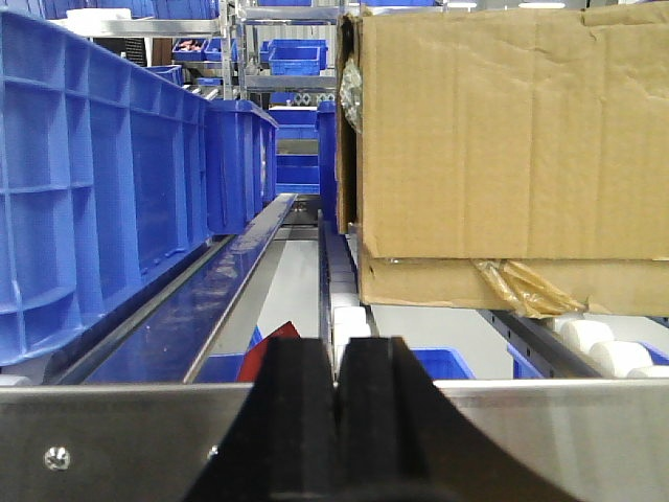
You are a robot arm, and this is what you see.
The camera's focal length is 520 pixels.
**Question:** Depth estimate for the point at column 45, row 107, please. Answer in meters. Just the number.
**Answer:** 0.255

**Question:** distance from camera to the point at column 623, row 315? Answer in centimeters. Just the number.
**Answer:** 33.9

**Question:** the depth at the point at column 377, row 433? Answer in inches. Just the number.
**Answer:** 3.3

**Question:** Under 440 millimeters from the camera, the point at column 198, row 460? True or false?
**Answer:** True

